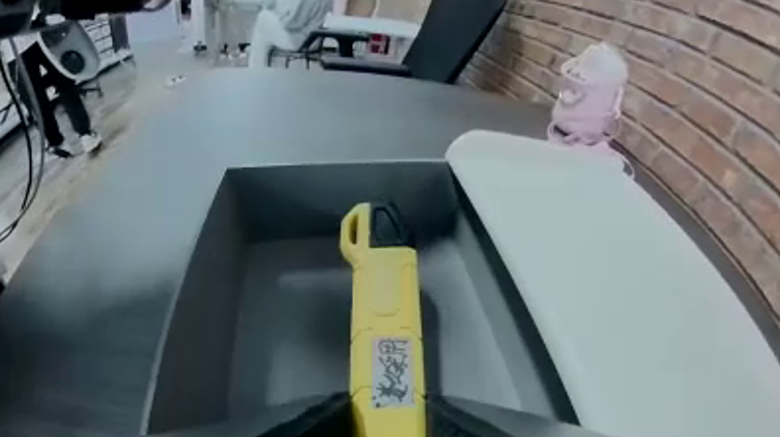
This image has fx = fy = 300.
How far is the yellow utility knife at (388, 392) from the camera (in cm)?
10.9
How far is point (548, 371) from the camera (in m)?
0.108
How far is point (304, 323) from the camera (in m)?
0.148
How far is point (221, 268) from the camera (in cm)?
13.2
